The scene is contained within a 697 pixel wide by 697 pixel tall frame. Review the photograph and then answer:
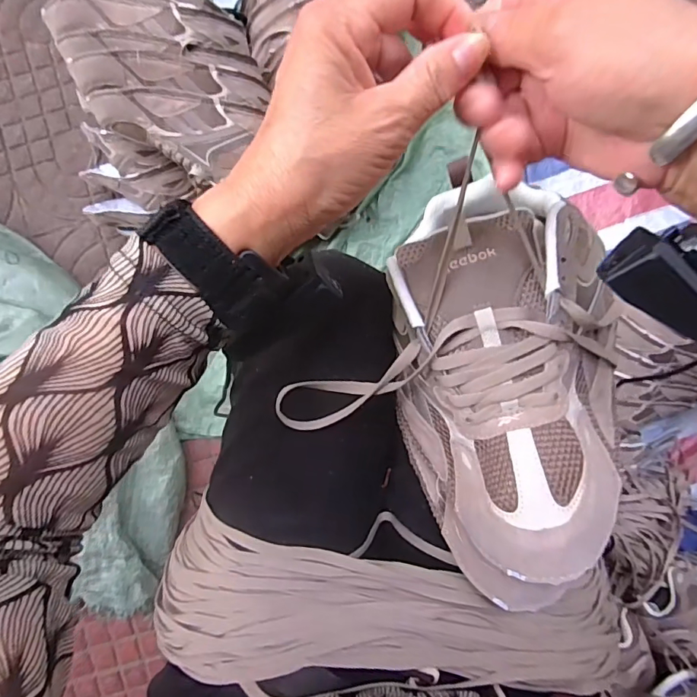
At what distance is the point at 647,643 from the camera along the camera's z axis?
629mm

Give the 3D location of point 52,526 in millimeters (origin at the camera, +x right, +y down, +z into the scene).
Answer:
(-128, 76, 202)

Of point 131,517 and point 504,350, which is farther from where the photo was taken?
point 131,517

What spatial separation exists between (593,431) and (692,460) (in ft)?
2.22

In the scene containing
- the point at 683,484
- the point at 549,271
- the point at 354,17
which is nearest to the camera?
the point at 354,17

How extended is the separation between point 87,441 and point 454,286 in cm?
20.7

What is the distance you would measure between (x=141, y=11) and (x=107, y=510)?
695mm

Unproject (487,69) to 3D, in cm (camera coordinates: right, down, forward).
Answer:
(6.5, -13.0, 21.9)

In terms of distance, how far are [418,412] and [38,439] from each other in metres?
0.23

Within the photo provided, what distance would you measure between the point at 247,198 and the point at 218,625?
29.2 centimetres

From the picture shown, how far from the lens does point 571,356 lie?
0.28 metres

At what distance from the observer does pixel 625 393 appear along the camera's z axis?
663 mm

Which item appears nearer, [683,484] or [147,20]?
[147,20]

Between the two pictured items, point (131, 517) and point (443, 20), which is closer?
point (443, 20)

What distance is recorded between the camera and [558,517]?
0.26 metres

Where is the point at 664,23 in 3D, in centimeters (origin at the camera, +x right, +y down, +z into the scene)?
(10.6, -10.9, 15.8)

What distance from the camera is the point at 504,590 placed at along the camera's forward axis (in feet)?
0.96

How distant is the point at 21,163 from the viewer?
84.6 cm

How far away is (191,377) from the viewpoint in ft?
0.76

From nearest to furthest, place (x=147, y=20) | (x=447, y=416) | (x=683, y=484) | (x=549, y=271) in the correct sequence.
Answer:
(x=549, y=271) → (x=447, y=416) → (x=147, y=20) → (x=683, y=484)

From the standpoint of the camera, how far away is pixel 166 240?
19.3 centimetres

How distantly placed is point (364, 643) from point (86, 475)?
0.671 ft

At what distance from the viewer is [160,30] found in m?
0.56
